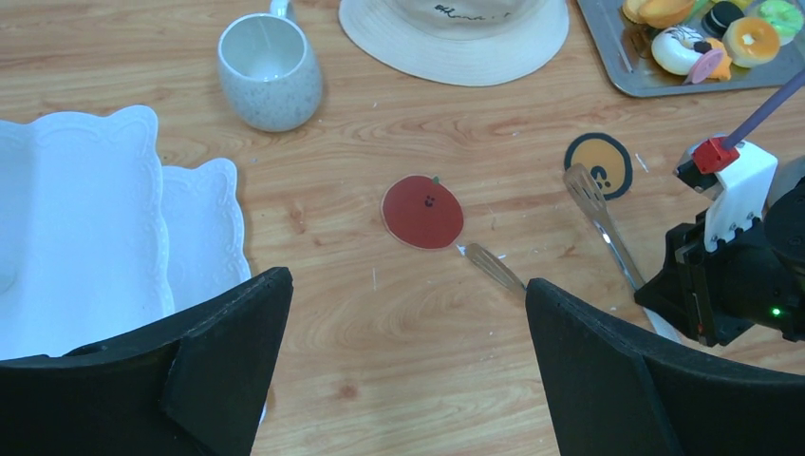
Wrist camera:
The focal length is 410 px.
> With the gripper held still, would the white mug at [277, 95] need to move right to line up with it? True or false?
true
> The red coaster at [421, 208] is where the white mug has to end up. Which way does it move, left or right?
right
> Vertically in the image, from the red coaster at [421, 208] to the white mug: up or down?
up
